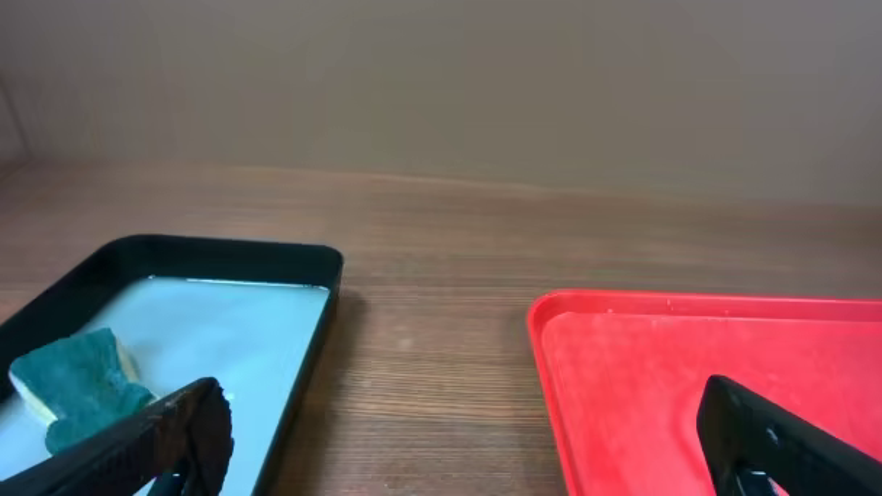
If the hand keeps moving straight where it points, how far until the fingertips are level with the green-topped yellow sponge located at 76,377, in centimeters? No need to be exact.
13
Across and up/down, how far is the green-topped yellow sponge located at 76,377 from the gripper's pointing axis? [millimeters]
left: 219, down: 115
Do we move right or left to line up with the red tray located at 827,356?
right
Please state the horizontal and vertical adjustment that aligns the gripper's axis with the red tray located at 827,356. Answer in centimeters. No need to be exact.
right: 29, down: 18
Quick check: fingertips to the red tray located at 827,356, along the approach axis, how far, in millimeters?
221
